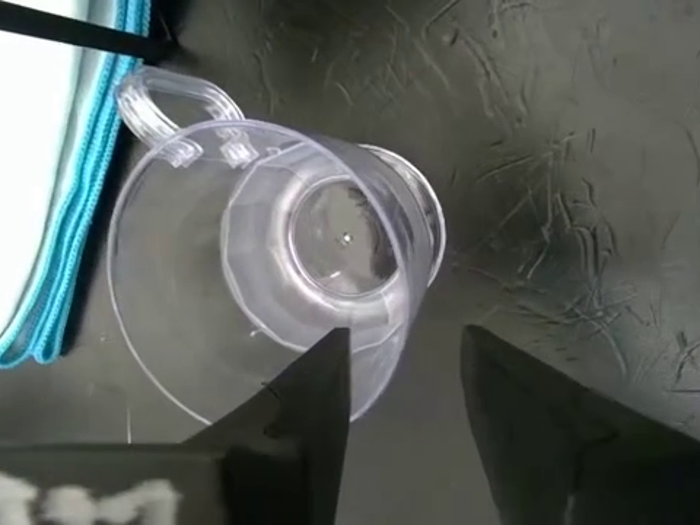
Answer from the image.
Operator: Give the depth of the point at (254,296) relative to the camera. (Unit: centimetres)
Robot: 20.7cm from the camera.
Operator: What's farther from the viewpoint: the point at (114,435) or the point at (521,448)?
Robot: I think the point at (114,435).
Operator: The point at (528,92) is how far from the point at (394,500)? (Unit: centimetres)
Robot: approx 17.4cm
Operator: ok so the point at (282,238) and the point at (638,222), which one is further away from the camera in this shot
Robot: The more distant is the point at (282,238).
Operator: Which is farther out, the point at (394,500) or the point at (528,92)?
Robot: The point at (394,500) is the more distant one.
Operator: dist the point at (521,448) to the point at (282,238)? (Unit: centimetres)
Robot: About 14.1cm, straight-line.
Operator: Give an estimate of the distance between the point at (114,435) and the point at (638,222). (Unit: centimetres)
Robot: Estimated: 26.4cm.
